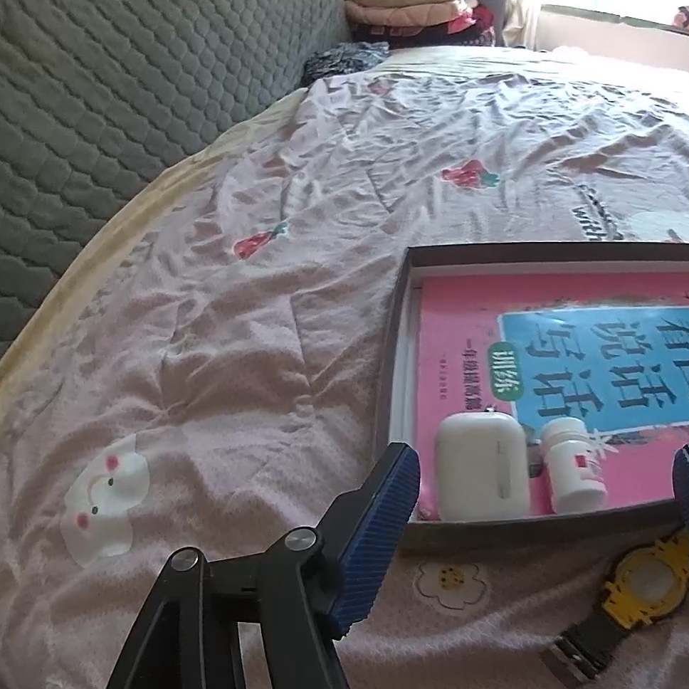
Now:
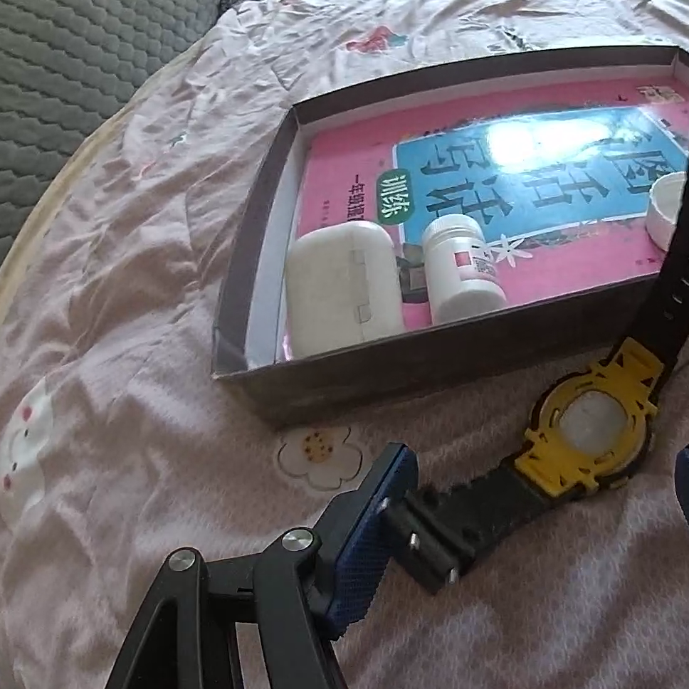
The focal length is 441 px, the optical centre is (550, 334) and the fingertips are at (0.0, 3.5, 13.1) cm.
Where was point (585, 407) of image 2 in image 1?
[648, 570]
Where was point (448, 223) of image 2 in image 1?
[566, 425]
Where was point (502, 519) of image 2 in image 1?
[606, 644]
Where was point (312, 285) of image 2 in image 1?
[463, 462]
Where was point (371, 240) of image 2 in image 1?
[513, 435]
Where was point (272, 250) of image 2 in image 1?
[398, 399]
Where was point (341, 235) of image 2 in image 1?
[489, 426]
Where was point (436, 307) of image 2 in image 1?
[558, 495]
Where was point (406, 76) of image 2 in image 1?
[513, 247]
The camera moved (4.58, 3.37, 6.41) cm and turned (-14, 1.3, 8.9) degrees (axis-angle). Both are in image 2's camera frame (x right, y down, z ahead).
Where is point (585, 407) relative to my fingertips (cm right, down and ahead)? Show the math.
In image 1: (648, 570)
Lens distortion: too large to triangulate
Depth ≈ 15.2 cm
Right of the camera = (x - centre x) * depth / focal length = (585 - 550) * 15.2 / 441 = 1.2 cm
Down from the camera = (y - centre y) * depth / focal length = (407 - 334) * 15.2 / 441 = 2.5 cm
Offset = (right, down, depth) - fingertips = (1.2, 2.5, 15.2) - (0.0, 3.5, 13.1) = (1.2, -1.0, 2.1) cm
If I closed now, would that point be between the fingertips? no
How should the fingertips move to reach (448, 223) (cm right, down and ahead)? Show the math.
In image 1: (566, 425)
Lens distortion: small
Without the rotation = (566, 425) rotated by (14, -1.3, -8.9) degrees = (561, 314)
Disparity in x = 561 - 448 = 113 px
Pixels from centre = 561 - 550 = 11 px
Depth = (focal length * move right - pixels from centre * move ahead) / disparity = (441 * 4.58 - 11 * 6.41) / 113 = (2019.78 - 70.51) / 113 = 1949.27 / 113 = 17.3 cm
Right of the camera ≈ -4.2 cm
Down from the camera ≈ -4.5 cm
Offset = (right, down, depth) - fingertips = (-4.2, -4.5, 17.3) - (0.0, 3.5, 13.1) = (-4.2, -8.0, 4.2) cm
If I closed now, would that point be between the fingertips? no
